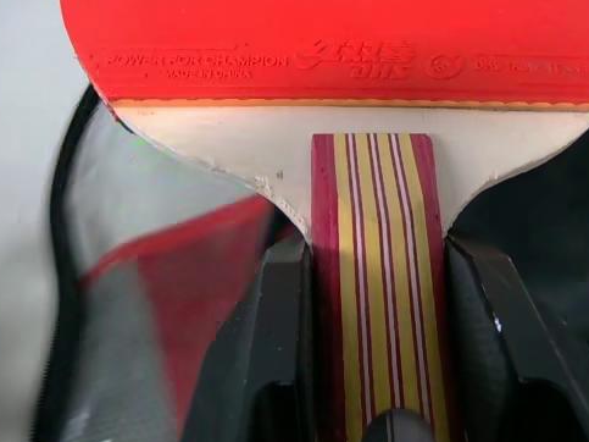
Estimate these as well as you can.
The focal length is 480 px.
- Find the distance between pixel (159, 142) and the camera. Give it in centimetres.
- Depth: 10.5 centimetres.
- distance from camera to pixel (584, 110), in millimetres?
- That's 103 millimetres.
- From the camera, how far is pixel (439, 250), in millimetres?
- I'd say 79 millimetres.
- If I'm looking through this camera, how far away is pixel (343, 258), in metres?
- I'd say 0.080 metres.
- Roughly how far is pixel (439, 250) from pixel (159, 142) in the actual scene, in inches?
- Around 2.5 inches.
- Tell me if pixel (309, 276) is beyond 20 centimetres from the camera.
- No.
